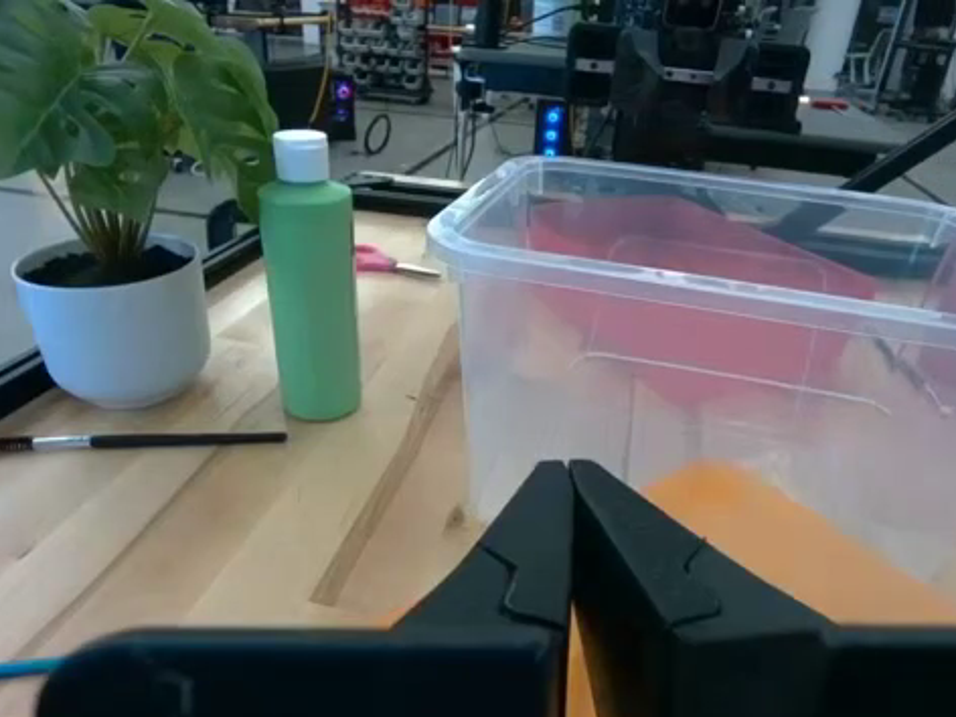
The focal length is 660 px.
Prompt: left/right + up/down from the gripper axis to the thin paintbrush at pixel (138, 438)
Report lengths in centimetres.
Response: 22.1 to the left and 10.7 down

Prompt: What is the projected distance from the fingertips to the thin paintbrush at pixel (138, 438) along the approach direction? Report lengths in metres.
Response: 0.237

